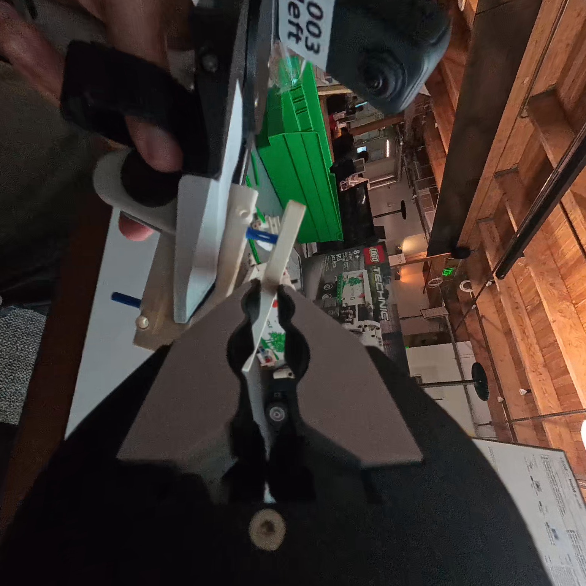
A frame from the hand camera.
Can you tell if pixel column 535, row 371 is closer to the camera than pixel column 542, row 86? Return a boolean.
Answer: False
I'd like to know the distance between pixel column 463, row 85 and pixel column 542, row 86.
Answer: The direct distance between pixel column 463, row 85 and pixel column 542, row 86 works out to 0.98m.
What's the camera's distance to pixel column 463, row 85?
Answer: The range from the camera to pixel column 463, row 85 is 4.22m.
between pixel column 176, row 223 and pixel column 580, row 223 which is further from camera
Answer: When pixel column 176, row 223 and pixel column 580, row 223 are compared by camera distance, the farther is pixel column 580, row 223.
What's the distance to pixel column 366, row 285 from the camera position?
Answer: Pixel column 366, row 285 sits 0.67m from the camera.
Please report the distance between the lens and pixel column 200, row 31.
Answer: Pixel column 200, row 31 sits 0.11m from the camera.
